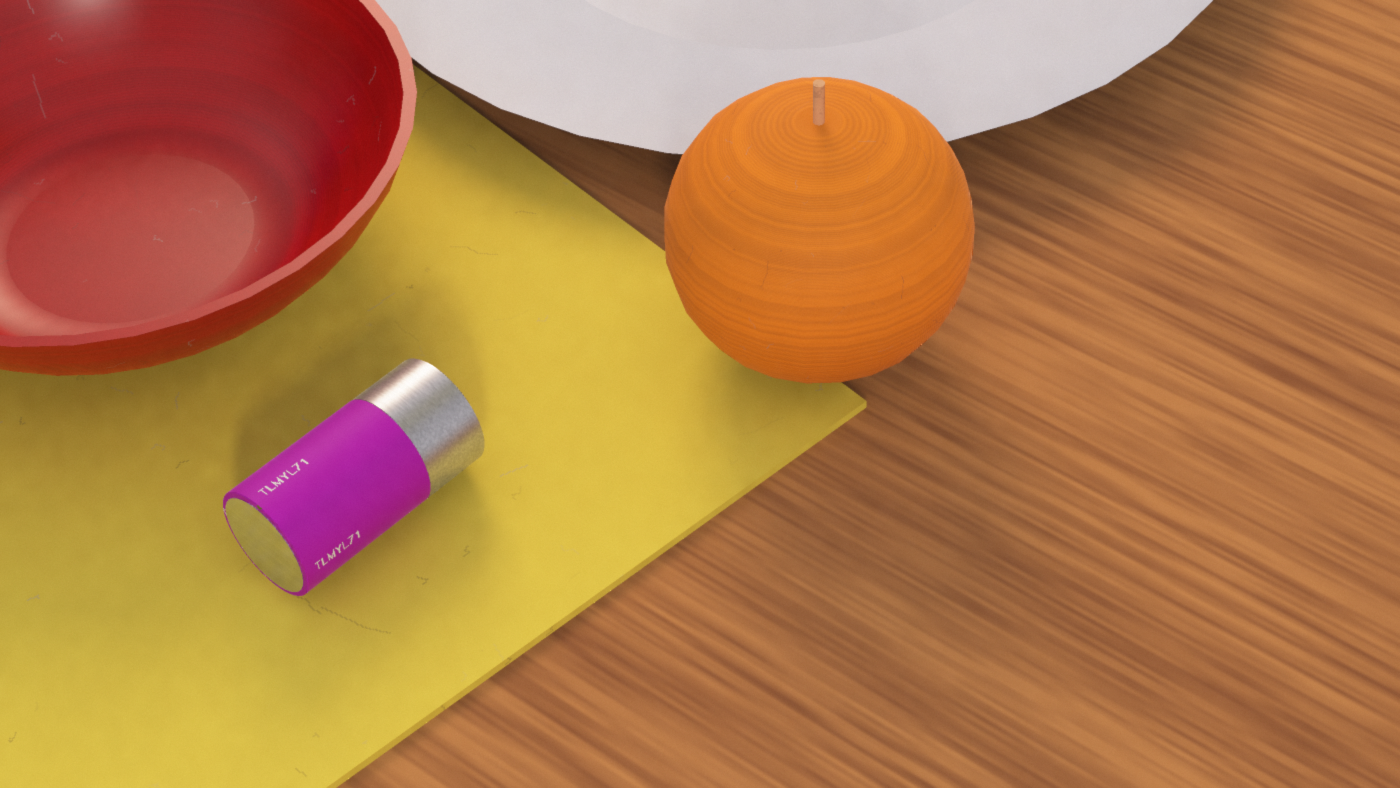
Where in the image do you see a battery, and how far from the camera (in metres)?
(354, 476), 0.499 metres

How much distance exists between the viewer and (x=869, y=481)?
0.53 m

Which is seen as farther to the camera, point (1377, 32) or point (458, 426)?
point (1377, 32)

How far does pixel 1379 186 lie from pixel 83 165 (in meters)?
0.31

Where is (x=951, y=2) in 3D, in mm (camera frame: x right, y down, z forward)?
(64, -100, 629)

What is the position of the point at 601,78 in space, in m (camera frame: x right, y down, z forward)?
(-0.024, -0.077, 0.601)

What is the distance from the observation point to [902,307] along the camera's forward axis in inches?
20.07

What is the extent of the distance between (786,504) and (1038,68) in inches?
5.53

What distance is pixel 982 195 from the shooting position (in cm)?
58.8

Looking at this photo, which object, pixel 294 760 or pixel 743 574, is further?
pixel 743 574

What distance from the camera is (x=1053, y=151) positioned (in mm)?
598

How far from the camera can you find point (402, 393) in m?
0.51

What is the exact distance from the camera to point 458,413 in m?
0.51

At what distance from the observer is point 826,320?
50.7 centimetres

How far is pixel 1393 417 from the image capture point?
0.54 metres

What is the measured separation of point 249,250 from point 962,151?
0.17 m

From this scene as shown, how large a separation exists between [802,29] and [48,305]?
198 mm

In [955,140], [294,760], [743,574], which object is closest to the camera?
[294,760]
